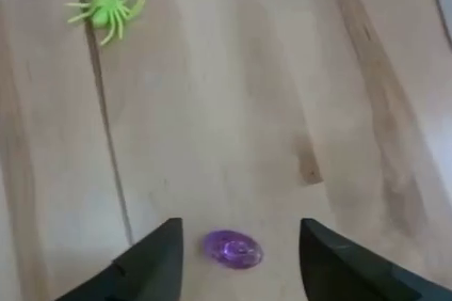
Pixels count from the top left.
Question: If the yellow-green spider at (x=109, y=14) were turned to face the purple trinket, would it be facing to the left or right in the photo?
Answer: Right

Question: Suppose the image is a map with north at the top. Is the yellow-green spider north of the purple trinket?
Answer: Yes

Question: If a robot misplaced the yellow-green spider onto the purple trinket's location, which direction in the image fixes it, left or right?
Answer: Left

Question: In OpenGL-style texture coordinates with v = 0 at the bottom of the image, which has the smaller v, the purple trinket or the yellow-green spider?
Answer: The purple trinket

